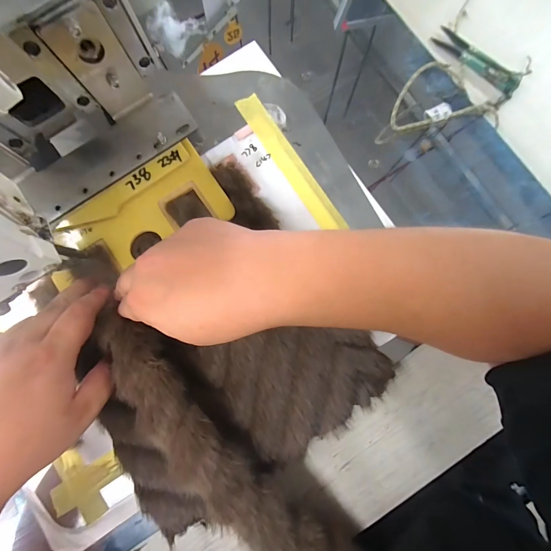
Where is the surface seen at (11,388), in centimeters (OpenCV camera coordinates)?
(-17.7, 7.6, 18.8)

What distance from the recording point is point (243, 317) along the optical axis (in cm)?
16.7

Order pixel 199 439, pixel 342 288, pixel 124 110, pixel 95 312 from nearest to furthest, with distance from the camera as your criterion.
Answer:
1. pixel 342 288
2. pixel 199 439
3. pixel 95 312
4. pixel 124 110

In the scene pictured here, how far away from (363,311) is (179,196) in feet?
0.681

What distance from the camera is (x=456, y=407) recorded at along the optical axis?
28.0 cm

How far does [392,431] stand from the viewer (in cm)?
27.5

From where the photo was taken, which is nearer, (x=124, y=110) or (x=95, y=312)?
(x=95, y=312)

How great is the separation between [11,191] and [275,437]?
0.884 feet

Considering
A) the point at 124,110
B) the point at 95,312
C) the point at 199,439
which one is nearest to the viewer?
the point at 199,439

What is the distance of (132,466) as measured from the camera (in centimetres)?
24.7

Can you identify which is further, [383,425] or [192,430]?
[383,425]

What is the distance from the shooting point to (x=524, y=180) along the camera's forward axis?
28.6 centimetres

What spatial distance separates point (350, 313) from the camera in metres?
0.171

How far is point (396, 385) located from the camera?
0.924ft

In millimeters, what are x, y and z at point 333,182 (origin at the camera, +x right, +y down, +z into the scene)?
(58, -94, 284)

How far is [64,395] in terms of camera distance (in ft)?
0.674

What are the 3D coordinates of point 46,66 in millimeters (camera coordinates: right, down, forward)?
(-174, -159, 213)

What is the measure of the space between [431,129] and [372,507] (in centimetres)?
37.9

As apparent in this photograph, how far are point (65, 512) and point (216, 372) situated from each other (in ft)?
0.621

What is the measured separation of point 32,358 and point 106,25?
252 mm

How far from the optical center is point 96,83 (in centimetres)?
23.9

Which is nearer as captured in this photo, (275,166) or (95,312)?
(95,312)

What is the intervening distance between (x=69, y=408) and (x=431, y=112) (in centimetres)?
41.9
